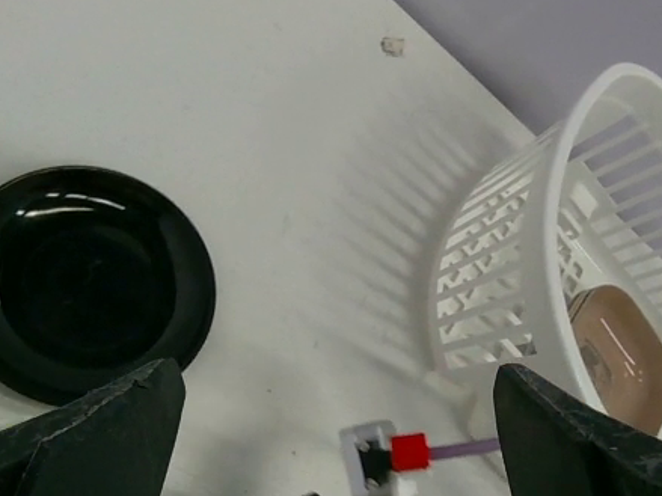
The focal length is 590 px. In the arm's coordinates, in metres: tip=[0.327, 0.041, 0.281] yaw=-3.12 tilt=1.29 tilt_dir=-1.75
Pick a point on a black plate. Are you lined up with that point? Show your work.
Black plate: pixel (82, 273)
Spot straight below the gripper: (105, 455)
Error right in the picture ~ -0.032 m
Error up in the picture ~ 0.107 m
Picture right, in the arm's axes = (cos(yaw), sin(yaw)) = (cos(-3.12), sin(-3.12)) = (-1.000, -0.022)
Picture up, in the arm's axes = (-sin(yaw), cos(yaw)) = (0.022, -1.000)
Move = error right * picture right + error up * picture up = -0.032 * (-1.000, -0.022) + 0.107 * (0.022, -1.000) = (0.034, -0.106) m
Goal = tip + move = (0.327, 0.041) + (0.034, -0.106) = (0.361, -0.065) m
Length of the move = sqrt(0.034**2 + (-0.106)**2) = 0.111 m
Lined up (within 0.02 m)? 0.111 >= 0.02, so no
